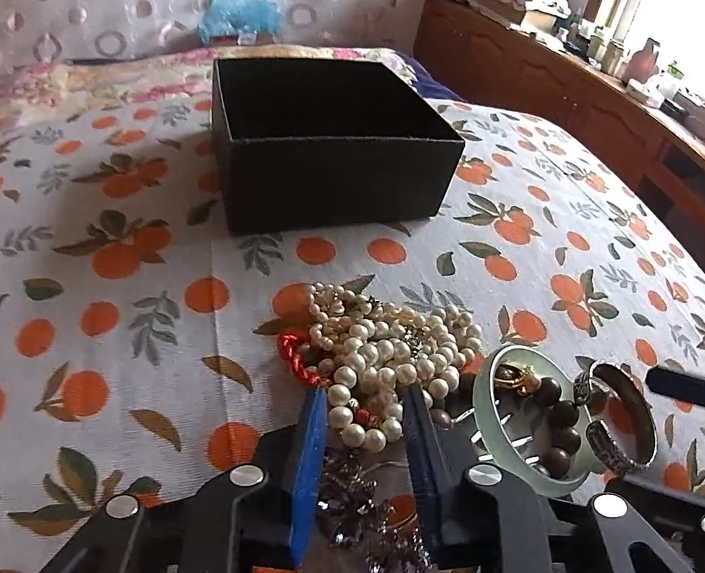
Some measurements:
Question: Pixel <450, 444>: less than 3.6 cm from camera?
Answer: no

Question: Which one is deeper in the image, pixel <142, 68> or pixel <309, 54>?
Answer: pixel <309, 54>

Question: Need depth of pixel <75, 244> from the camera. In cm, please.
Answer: approximately 18.8 cm

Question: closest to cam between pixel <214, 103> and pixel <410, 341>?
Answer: pixel <410, 341>

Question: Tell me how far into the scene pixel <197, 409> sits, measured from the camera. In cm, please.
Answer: approximately 14.7 cm

